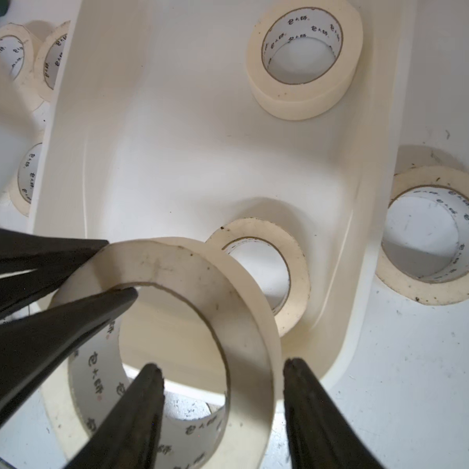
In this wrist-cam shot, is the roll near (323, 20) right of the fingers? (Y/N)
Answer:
Y.
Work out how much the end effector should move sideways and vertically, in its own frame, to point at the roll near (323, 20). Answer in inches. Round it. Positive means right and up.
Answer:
(4, 6)
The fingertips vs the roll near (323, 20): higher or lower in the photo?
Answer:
Lower.
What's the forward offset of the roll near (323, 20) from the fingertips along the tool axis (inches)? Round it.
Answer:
11
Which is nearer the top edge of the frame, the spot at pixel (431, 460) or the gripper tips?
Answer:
The gripper tips.
